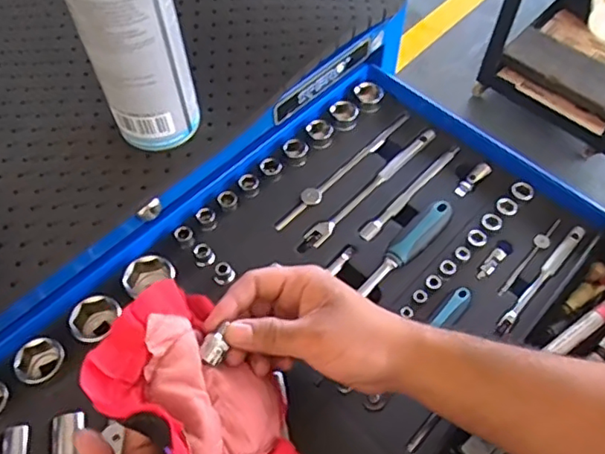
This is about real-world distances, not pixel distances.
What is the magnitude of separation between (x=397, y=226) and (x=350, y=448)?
20.1 centimetres

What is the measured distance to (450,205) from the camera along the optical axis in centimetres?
53.7

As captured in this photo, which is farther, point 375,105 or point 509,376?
point 375,105

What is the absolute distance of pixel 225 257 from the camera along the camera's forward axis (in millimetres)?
519

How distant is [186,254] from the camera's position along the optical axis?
0.514 meters

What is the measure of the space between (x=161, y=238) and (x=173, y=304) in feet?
0.496

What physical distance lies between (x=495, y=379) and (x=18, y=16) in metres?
0.545

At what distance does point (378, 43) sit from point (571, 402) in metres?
0.395

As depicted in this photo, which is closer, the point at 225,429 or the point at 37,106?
the point at 225,429

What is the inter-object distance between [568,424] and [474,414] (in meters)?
0.057

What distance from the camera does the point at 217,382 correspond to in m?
0.369

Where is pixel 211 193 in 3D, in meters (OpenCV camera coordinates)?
(-0.085, -0.032, 0.551)

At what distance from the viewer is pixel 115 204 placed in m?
0.448

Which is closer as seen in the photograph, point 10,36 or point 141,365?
point 141,365

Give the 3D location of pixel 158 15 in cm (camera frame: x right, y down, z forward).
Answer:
(-9.4, -13.8, 38.3)

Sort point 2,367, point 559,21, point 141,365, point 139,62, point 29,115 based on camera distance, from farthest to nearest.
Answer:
point 559,21 > point 29,115 > point 2,367 > point 139,62 > point 141,365

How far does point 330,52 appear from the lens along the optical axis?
518mm

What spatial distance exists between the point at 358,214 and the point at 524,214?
0.154 meters

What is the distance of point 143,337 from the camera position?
348mm

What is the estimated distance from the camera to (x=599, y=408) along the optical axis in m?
0.346

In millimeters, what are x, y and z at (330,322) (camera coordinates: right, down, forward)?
(18, 62, 376)

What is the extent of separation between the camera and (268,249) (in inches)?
20.57

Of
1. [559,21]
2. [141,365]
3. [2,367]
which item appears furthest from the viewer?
[559,21]
